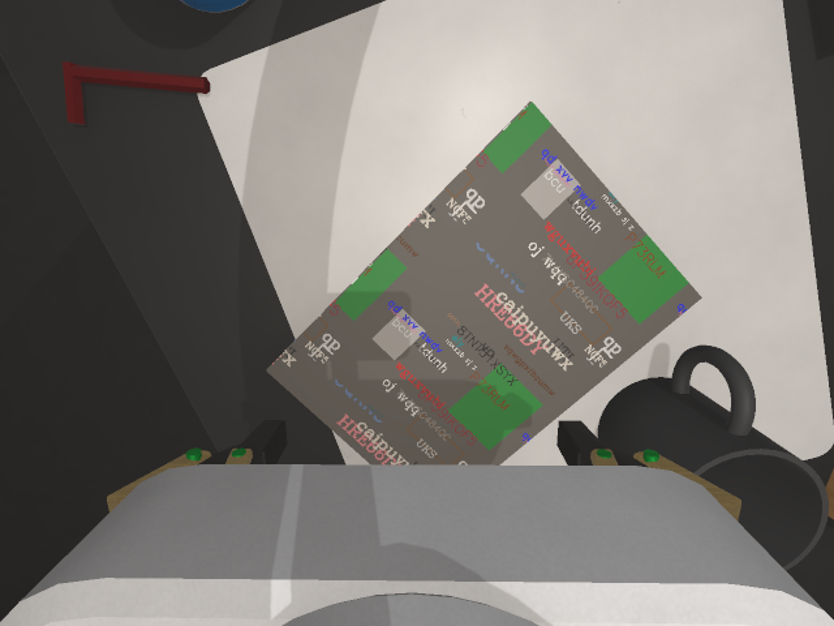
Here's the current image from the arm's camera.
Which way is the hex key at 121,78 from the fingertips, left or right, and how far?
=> Something like 17.7 cm left.
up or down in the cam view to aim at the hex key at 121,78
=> Camera frame says up.
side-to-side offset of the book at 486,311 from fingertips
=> 4.0 cm right, approximately.
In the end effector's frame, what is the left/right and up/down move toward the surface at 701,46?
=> It needs 15.9 cm right and 17.4 cm up.
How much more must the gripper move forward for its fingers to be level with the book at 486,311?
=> 11.2 cm ahead.
